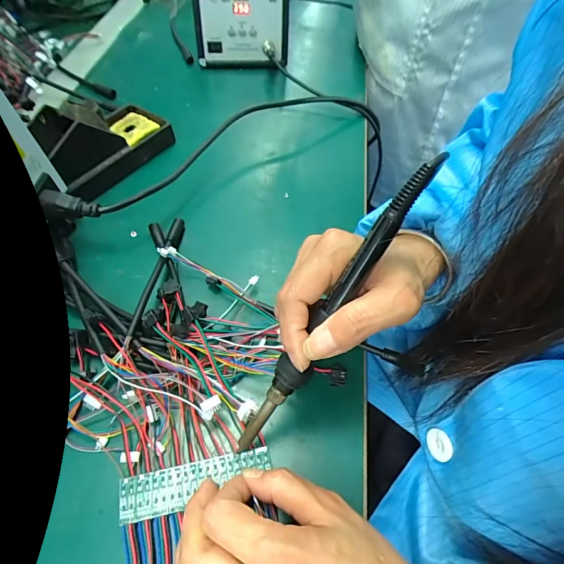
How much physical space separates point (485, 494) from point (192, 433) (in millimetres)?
181

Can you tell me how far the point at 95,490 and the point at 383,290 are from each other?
22.4 cm

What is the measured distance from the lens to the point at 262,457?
0.25 metres

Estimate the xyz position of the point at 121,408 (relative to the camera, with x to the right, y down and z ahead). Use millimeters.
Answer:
(-112, 88, 263)

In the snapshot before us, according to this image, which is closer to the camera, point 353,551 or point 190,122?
point 353,551

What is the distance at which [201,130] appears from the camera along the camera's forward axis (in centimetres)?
48.9

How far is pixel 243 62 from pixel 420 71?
25.6 centimetres

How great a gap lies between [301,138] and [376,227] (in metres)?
0.32

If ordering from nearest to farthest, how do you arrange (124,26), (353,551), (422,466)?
1. (353,551)
2. (422,466)
3. (124,26)

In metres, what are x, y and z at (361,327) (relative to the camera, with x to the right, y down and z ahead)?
(0.042, 0.024, 0.200)

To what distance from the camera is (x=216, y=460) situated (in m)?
0.25

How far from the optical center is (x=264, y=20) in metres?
0.53

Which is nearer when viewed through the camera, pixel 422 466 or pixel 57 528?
pixel 57 528

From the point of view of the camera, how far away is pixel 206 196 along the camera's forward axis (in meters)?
0.41

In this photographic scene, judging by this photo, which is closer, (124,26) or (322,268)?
(322,268)

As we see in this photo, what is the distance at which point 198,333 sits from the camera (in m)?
0.28

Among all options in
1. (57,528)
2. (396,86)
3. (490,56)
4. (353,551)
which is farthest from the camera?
(396,86)

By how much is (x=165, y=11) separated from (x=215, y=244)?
54.3cm

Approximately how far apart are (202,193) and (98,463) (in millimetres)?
268

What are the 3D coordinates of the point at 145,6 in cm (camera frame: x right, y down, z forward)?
(-24.2, -48.8, 67.0)

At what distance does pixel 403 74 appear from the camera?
0.50m

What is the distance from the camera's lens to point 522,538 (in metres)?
0.19

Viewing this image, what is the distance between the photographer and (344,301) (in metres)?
0.21
